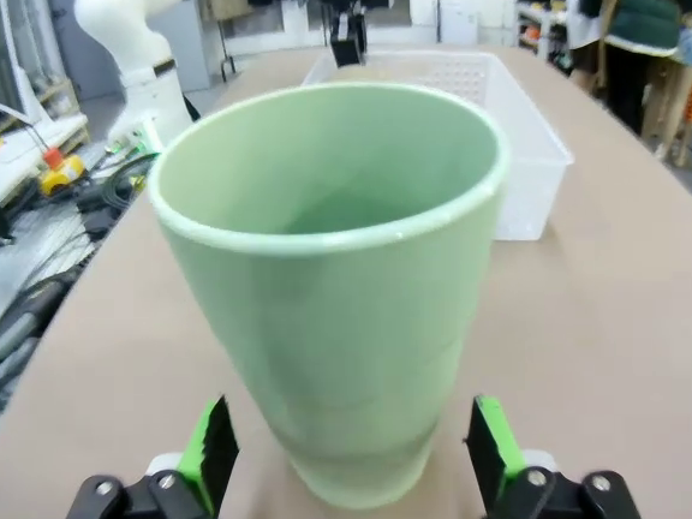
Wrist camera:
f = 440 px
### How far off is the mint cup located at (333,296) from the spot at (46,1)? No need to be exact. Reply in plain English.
About 189 inches apart.

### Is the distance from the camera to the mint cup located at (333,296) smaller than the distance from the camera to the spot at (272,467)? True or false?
true

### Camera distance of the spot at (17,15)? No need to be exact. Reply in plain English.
83 inches.

